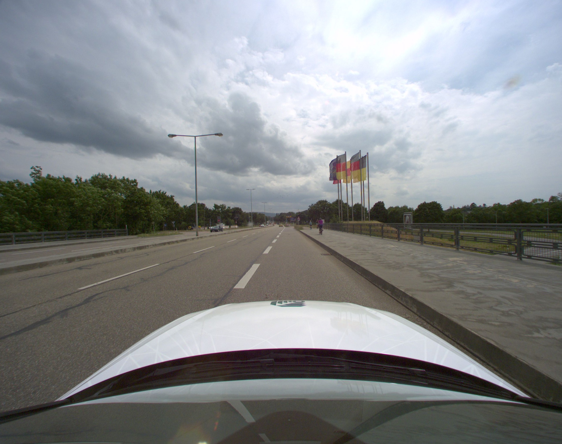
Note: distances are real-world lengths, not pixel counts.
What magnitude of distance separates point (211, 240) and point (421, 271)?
54.2ft

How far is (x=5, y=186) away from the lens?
2139 centimetres

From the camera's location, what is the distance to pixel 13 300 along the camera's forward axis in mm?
4309

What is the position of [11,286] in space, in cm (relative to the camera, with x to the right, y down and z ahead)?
(-680, 162, 523)

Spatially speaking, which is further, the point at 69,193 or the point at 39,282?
the point at 69,193

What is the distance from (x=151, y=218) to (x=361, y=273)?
45.2 meters

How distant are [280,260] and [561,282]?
7.14m

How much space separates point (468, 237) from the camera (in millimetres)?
7756

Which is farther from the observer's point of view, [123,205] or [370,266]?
[123,205]

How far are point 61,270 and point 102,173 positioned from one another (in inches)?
1417

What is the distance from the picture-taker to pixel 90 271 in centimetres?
676

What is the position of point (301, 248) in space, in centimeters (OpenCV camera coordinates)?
(99, 162, 1236)

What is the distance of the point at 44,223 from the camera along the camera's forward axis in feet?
86.5

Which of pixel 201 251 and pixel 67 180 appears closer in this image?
pixel 201 251

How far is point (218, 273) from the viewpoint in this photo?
653cm

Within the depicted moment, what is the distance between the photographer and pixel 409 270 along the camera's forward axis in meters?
5.56

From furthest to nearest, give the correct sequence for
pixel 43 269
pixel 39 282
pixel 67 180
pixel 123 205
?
pixel 123 205, pixel 67 180, pixel 43 269, pixel 39 282

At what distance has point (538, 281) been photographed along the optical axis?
4213 millimetres

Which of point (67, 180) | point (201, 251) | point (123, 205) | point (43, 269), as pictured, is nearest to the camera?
point (43, 269)

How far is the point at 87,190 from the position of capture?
27.0 meters

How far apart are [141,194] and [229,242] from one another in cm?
2652

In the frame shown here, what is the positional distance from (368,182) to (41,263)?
196ft

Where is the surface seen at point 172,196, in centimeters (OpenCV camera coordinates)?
(-4078, -869, 7596)
